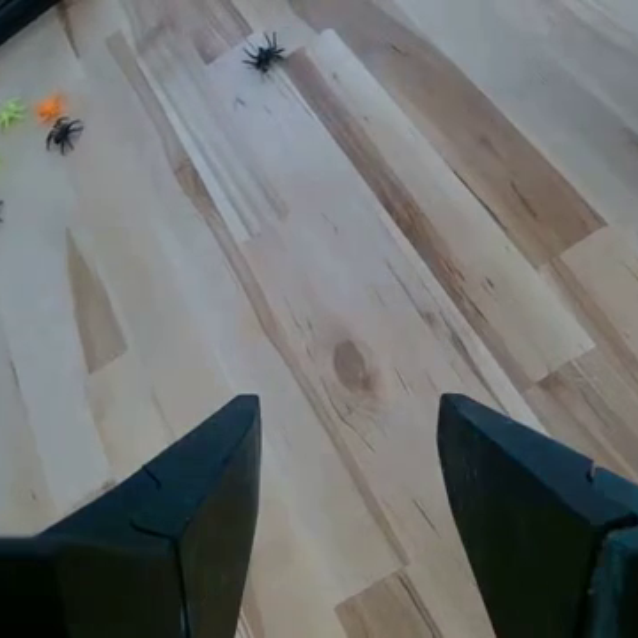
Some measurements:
- wrist frame vert delta from the gripper axis to the black spider at (266,54): 89 mm up
- tool tip to the black spider at (266,54) along axis: 360 mm
- the black spider at (266,54) horizontal side vs hand: Left
